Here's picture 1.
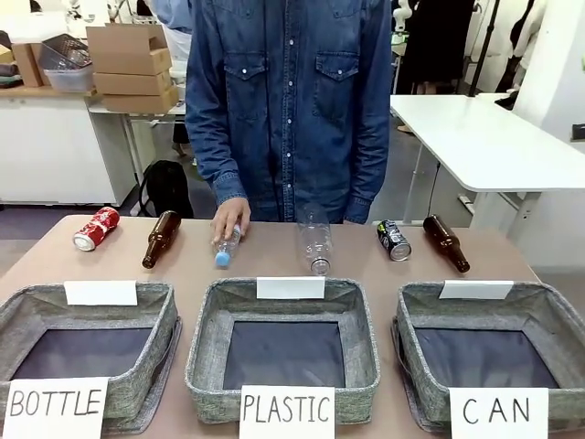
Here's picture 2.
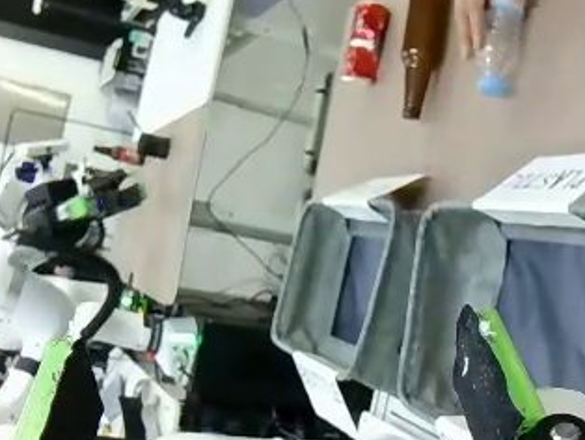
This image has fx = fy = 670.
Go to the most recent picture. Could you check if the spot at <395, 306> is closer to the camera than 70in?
Yes

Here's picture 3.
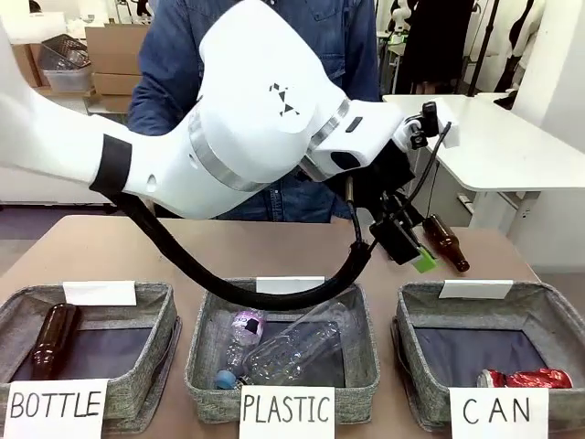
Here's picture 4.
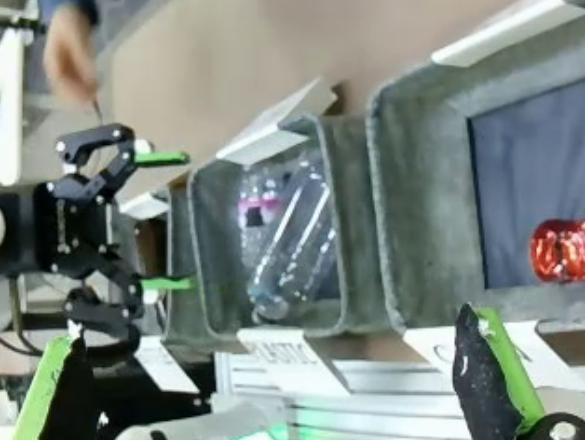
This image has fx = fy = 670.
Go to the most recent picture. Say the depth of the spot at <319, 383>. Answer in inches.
28.4

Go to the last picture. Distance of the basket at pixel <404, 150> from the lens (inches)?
24.0

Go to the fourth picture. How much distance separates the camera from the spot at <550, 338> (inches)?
22.1

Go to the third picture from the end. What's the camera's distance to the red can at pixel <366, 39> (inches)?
41.0

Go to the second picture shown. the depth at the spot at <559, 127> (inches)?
26.8

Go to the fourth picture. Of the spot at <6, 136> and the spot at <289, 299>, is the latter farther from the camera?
No

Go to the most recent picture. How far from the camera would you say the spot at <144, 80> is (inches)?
48.3

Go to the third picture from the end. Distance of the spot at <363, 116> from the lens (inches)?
42.4

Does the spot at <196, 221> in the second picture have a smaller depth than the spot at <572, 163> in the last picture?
No

